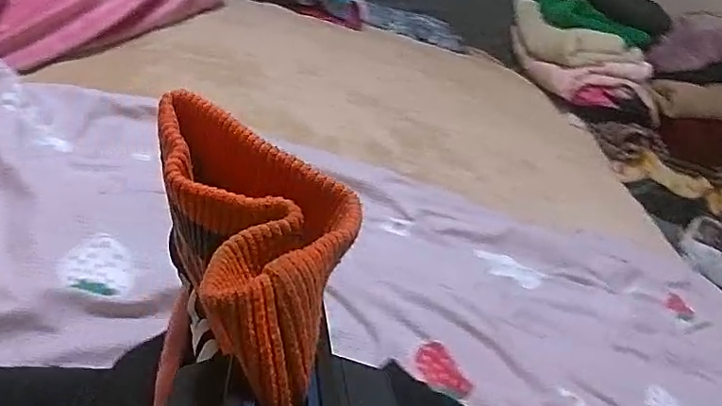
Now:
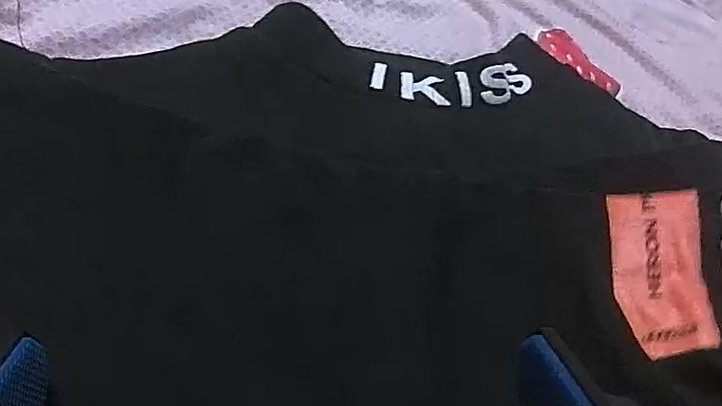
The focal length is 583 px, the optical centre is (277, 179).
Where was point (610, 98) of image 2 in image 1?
[455, 403]
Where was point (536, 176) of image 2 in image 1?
out of view
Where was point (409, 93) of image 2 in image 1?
out of view
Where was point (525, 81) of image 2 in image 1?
hidden
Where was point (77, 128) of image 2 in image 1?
out of view
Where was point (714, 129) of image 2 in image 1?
out of view
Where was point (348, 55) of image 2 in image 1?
hidden
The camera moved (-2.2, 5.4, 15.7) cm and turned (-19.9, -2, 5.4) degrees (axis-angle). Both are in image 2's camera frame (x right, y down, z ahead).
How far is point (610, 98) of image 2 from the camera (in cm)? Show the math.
In image 1: (455, 403)
Lens distortion: too large to triangulate
Depth ≈ 27.6 cm
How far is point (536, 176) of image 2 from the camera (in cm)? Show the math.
In image 1: out of view, so can't triangulate
Depth ≈ 22.1 cm
